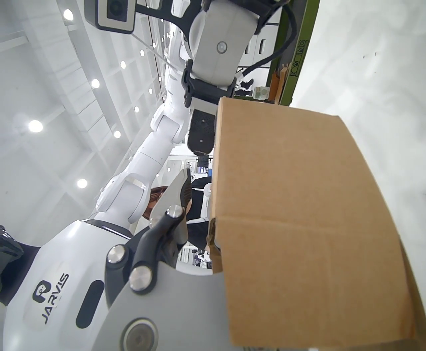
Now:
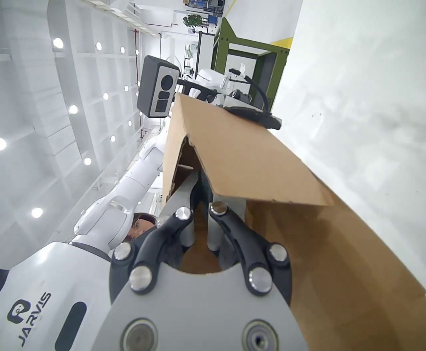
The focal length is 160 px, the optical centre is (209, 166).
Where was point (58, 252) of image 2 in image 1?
[77, 232]
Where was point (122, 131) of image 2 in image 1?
[144, 100]
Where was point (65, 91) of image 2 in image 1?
[84, 65]
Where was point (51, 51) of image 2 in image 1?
[63, 25]
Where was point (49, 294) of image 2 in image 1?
[67, 275]
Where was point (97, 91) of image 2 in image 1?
[114, 61]
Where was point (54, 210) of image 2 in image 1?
[96, 180]
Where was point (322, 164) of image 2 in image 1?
[374, 128]
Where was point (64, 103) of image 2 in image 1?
[86, 78]
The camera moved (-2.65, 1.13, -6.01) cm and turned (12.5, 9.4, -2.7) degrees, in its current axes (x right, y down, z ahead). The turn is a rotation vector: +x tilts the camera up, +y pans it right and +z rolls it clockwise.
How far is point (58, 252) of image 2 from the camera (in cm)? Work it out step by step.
Same point in image 1: (77, 232)
Lens distortion: too large to triangulate
Depth by eye ≈ 29.2 cm
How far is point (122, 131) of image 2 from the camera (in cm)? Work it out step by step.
Same point in image 1: (144, 100)
Lens distortion: small
With the camera's turn undone = (144, 100) rotated by (-12.5, -9.4, 2.7) degrees = (119, 131)
Parallax in x = 119 - 122 = -3 px, too small to triangulate
Depth by eye ≈ 533.8 cm
